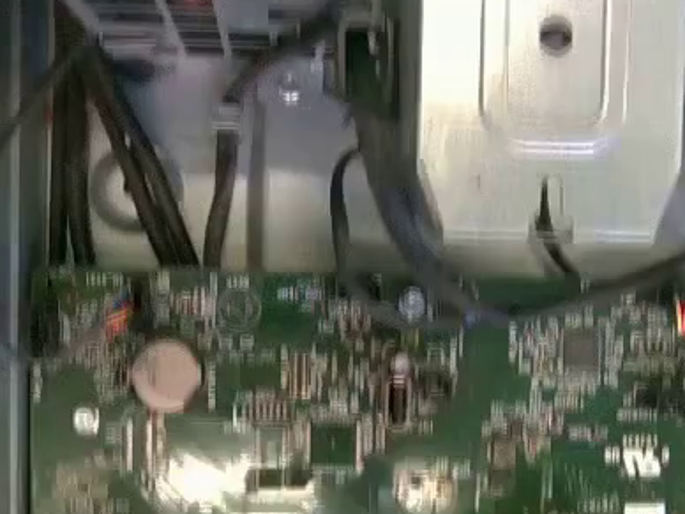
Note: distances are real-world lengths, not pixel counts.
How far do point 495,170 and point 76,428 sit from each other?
0.143 m

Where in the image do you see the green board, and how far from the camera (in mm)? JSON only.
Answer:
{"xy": [488, 380], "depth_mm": 211}

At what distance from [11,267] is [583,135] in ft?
0.490

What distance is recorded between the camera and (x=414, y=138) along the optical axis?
12.6cm

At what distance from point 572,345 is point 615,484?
0.045 metres

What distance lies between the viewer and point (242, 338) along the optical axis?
0.668 ft

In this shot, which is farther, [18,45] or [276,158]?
[276,158]

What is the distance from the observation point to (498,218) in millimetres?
126

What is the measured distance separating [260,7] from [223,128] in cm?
5.6

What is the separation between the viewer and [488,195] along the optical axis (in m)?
0.126

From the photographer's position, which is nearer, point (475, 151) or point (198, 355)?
point (475, 151)

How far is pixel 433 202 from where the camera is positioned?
125 mm

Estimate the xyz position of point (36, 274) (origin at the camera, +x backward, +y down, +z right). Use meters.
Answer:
(-0.197, 0.005, -0.088)

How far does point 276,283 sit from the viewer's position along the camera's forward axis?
0.205m

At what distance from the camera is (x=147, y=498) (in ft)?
0.660

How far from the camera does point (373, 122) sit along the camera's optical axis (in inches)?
5.37

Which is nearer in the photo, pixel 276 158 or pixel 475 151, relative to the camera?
pixel 475 151

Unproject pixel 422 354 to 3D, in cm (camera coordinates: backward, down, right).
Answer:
(-20.9, 2.9, 2.4)
